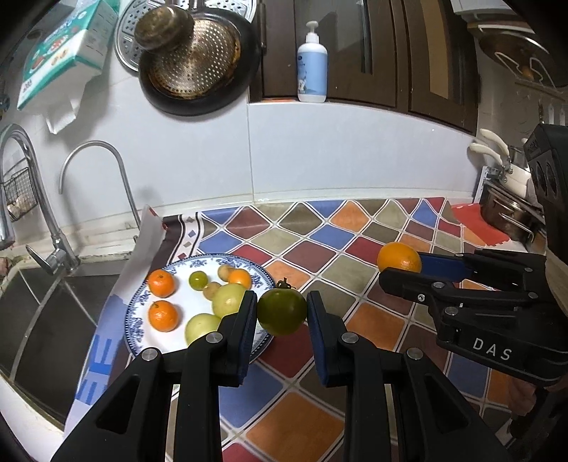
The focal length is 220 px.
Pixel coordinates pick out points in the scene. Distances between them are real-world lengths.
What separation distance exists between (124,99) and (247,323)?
475 mm

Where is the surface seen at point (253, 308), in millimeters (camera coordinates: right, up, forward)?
(-14, -33, 105)

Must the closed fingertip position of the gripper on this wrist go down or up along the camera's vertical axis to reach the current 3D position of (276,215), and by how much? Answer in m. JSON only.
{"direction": "up", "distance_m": 0.088}

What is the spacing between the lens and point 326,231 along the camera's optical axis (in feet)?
1.408

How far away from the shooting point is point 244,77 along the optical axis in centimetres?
29.5

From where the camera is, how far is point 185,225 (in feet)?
1.410

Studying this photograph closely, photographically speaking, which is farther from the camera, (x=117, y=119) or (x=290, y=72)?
(x=290, y=72)

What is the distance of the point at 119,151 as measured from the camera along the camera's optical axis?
0.337 meters

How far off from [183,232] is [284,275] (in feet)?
0.815

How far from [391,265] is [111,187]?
0.540 meters

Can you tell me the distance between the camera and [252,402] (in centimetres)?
17.1

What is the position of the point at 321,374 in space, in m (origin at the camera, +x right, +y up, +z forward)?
(0.015, -0.049, 0.069)

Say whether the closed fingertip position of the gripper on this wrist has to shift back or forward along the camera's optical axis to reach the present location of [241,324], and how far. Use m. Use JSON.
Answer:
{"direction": "back", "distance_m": 0.042}

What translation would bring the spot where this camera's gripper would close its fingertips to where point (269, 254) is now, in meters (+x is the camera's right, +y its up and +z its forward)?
(-0.020, 0.013, 0.242)

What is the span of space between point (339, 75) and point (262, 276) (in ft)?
1.522

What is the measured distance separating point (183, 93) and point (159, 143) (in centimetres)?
11.8

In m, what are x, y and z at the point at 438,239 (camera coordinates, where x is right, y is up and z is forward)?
(0.351, 0.004, 0.395)

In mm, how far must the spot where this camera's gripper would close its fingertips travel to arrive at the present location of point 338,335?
55

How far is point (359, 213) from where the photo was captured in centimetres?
45.6

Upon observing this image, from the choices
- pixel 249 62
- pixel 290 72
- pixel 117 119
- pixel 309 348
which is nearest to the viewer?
pixel 309 348

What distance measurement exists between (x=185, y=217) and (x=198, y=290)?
0.611ft

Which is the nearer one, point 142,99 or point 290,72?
point 142,99

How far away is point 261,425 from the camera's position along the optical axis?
15.0cm

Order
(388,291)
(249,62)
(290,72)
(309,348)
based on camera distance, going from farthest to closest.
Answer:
(290,72) → (249,62) → (309,348) → (388,291)

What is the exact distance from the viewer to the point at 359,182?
0.464 m

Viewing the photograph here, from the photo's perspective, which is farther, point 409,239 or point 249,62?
point 409,239

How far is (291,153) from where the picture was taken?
0.411 meters
